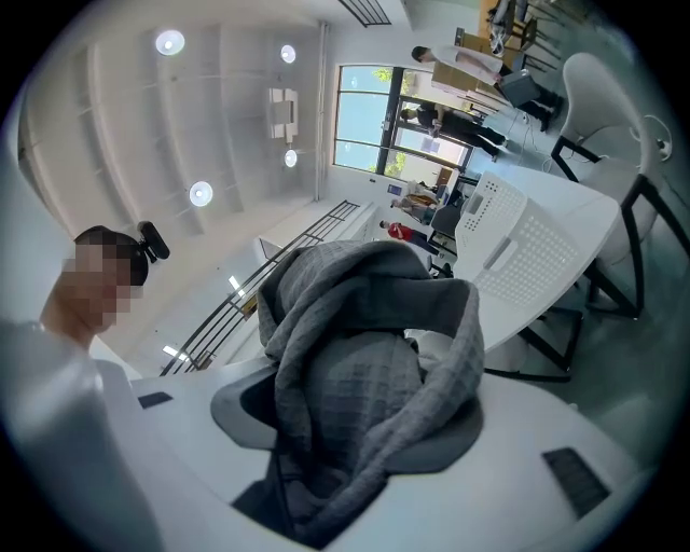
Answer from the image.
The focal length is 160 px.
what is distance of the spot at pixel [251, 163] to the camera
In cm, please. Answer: 404.4 centimetres
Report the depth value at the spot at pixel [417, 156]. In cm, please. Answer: 413.7 centimetres
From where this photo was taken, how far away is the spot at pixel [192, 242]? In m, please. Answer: 3.643 metres
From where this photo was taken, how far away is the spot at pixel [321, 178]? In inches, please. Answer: 223.9 inches
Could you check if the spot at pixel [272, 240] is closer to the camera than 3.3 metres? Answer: no
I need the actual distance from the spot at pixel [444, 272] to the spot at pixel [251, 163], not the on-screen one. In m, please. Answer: 5.725 metres
